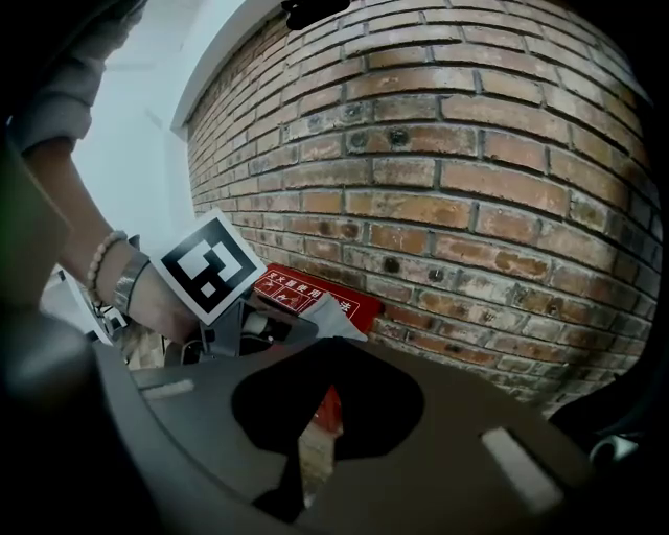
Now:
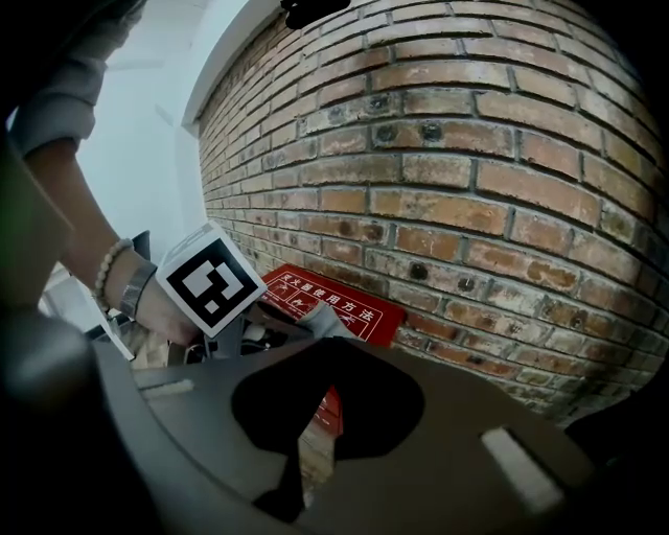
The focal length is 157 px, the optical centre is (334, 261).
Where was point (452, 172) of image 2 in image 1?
[417, 173]
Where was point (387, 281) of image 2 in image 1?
[364, 275]
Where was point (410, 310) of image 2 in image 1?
[386, 302]
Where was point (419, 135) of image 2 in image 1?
[388, 140]
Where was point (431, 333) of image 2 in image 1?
[408, 323]
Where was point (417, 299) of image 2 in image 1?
[392, 291]
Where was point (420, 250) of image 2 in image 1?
[392, 245]
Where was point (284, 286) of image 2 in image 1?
[270, 283]
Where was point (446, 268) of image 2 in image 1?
[416, 260]
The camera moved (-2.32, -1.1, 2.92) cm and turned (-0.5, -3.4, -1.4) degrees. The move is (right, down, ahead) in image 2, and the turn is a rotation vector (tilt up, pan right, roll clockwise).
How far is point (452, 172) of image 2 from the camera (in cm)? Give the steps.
Match in image 1: (417, 173)
Lens distortion: too large to triangulate
Estimated depth ≈ 18.9 cm
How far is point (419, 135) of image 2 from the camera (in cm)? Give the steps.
Match in image 1: (388, 140)
Lens distortion: too large to triangulate
Estimated depth ≈ 19.4 cm
